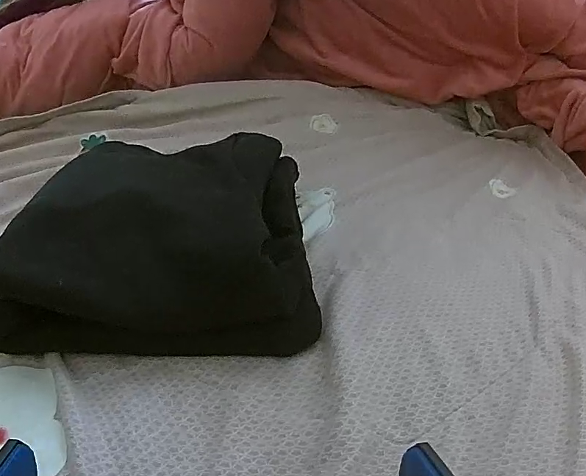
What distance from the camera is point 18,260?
0.209 meters

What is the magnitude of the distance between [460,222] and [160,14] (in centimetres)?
51.3

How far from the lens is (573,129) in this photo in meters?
0.456

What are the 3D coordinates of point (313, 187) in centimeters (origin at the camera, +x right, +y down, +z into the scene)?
(2.0, -4.6, 41.7)

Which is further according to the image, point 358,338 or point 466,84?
point 466,84

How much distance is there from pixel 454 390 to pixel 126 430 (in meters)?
0.156

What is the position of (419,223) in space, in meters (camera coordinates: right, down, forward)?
(0.102, -0.014, 0.356)

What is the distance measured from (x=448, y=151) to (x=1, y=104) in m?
0.637

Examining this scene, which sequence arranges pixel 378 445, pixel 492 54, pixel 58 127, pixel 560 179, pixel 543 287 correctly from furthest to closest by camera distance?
pixel 58 127, pixel 492 54, pixel 560 179, pixel 543 287, pixel 378 445

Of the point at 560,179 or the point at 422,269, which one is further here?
the point at 560,179

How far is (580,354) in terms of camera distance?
219 mm

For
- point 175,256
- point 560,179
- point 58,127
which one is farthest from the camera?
point 58,127

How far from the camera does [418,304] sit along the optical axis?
26.2 centimetres

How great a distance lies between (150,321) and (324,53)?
543mm

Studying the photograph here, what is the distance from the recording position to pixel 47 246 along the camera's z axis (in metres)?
0.222

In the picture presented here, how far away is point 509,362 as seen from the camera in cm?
21.8

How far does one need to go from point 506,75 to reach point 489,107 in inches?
2.31

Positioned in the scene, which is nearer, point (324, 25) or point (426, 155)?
point (426, 155)

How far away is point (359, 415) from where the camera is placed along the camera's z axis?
187 millimetres

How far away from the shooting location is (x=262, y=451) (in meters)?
0.171

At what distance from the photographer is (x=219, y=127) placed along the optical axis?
560mm

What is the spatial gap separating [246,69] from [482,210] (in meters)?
0.437

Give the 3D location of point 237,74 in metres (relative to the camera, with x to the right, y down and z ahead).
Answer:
(-0.076, -0.249, 0.651)
